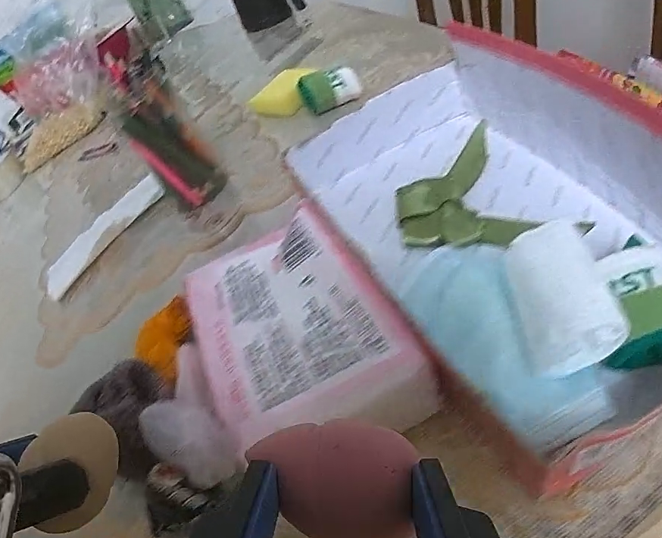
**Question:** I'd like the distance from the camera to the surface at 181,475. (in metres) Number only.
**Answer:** 0.213

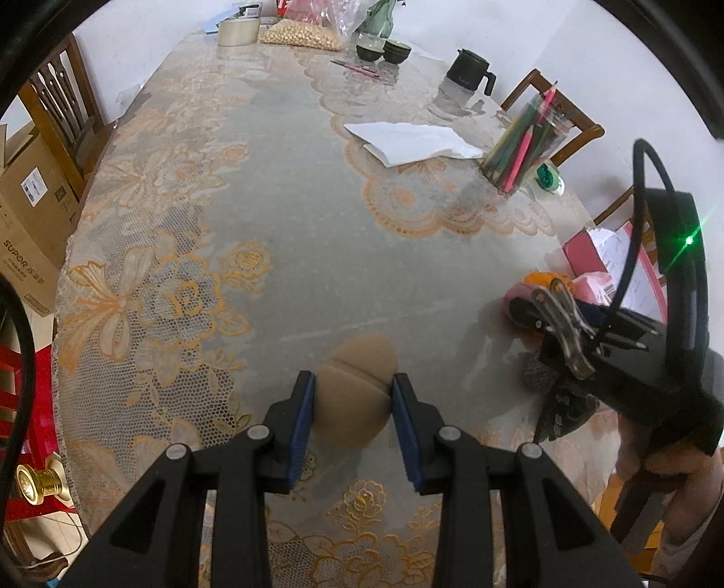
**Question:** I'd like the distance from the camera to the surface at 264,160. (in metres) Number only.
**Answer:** 0.206

